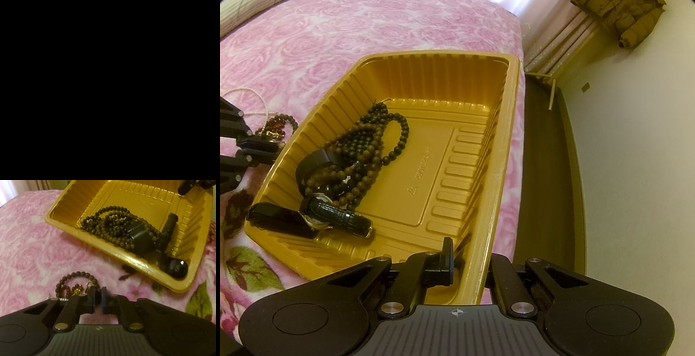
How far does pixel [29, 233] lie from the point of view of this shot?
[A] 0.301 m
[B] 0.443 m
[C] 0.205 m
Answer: [A]
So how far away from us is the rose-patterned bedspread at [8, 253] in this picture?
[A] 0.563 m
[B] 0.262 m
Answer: [B]
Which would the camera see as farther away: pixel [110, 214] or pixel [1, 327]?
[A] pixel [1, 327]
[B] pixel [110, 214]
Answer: [B]
